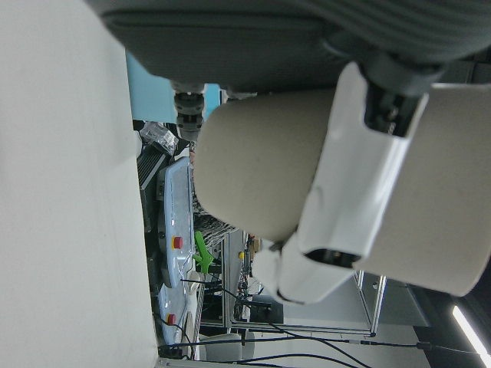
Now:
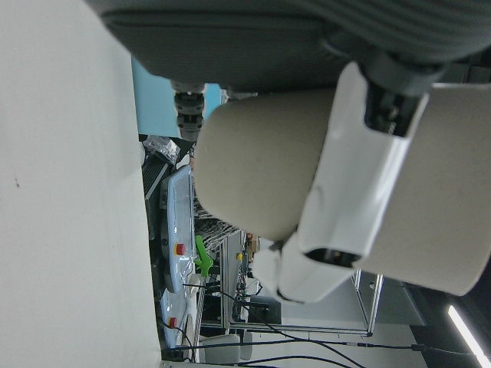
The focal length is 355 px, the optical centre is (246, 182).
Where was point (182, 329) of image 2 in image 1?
[181, 326]
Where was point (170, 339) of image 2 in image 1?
[169, 336]
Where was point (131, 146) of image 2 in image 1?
[125, 132]
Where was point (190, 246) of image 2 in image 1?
[189, 240]
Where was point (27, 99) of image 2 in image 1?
[5, 69]
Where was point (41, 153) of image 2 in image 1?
[22, 130]
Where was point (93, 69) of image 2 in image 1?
[82, 46]
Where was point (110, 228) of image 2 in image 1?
[102, 215]
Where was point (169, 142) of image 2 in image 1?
[167, 132]
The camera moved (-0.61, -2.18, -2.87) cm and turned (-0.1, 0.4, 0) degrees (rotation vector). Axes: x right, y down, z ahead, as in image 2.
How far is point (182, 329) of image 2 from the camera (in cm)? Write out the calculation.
In image 1: (181, 326)
Lens distortion: small
Without the rotation = (181, 326) rotated by (0.1, -0.4, 0) degrees = (178, 325)
Shift in x = 178 - 182 = -4 px, too small to triangulate
Depth by eye ≈ 121.0 cm
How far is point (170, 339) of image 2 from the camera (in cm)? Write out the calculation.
In image 1: (169, 336)
Lens distortion: small
Without the rotation = (169, 336) rotated by (0.1, -0.4, 0) degrees = (166, 336)
Shift in x = 166 - 170 = -4 px, too small to triangulate
Depth by eye ≈ 105.9 cm
